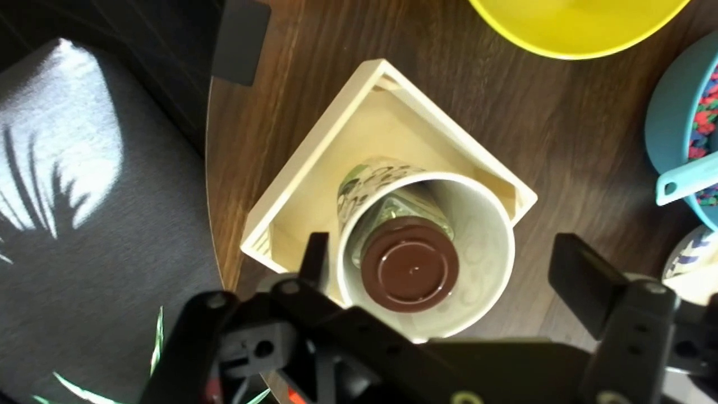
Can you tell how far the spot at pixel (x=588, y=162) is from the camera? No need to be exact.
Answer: ~33 centimeters
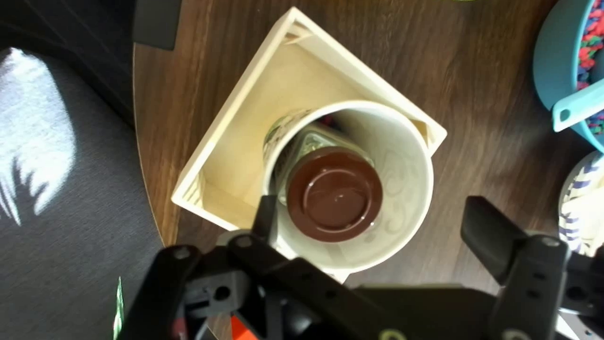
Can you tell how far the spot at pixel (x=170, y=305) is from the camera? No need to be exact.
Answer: ~9 centimeters
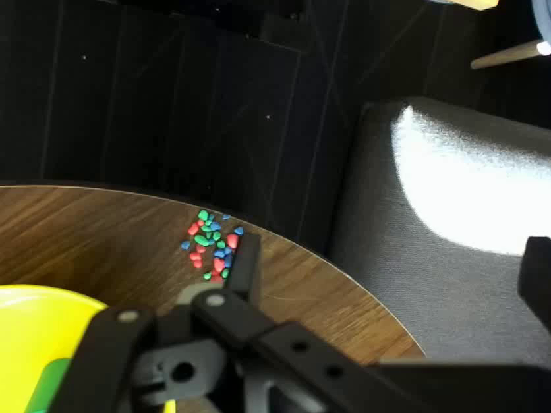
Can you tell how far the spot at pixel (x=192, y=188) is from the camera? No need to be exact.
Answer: ~125 centimeters
